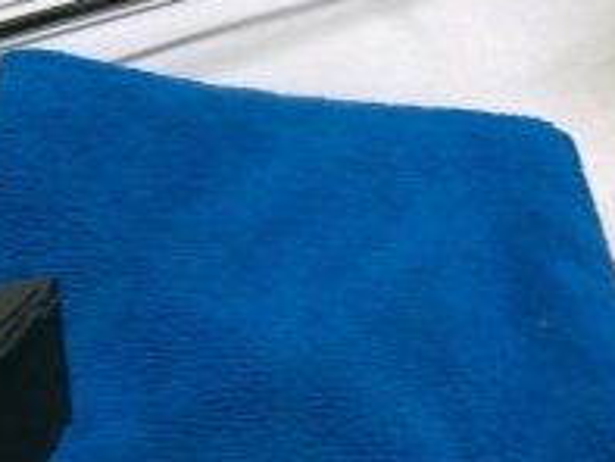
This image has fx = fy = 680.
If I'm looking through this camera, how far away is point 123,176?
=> 0.165 m
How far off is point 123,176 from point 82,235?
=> 0.019 m
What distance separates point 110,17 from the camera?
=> 0.222 m
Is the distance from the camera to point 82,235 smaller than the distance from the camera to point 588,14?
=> yes
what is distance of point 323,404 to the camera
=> 0.146 m
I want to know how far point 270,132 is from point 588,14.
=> 0.156 m
